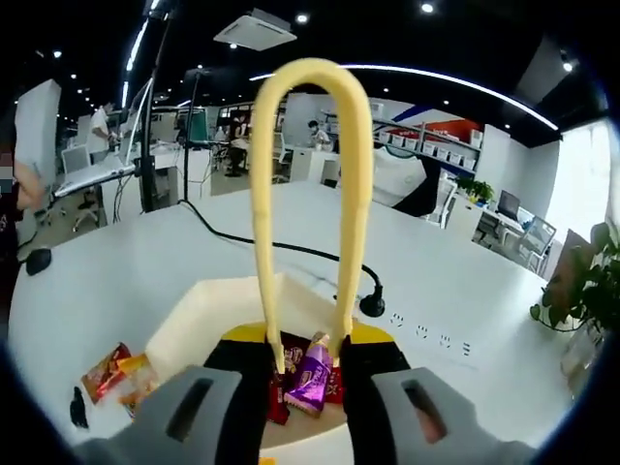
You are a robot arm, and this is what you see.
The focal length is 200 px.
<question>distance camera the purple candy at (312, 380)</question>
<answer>approx. 13.7 cm</answer>
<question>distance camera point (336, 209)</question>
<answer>approx. 63.3 cm</answer>
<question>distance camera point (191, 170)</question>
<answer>approx. 154.8 cm</answer>
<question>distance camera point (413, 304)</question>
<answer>approx. 27.5 cm</answer>
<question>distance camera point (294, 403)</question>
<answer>approx. 12.0 cm</answer>
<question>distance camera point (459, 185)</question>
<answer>approx. 225.0 cm</answer>
